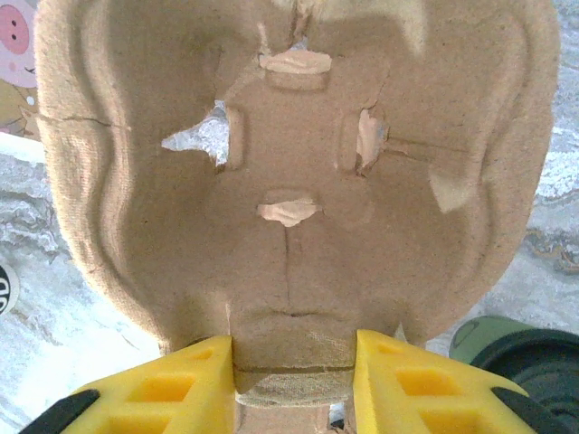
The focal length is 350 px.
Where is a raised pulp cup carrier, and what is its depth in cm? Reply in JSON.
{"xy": [289, 181], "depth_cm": 11.5}
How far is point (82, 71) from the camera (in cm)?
6.8
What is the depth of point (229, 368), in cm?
7.9
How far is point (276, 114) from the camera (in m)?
0.11
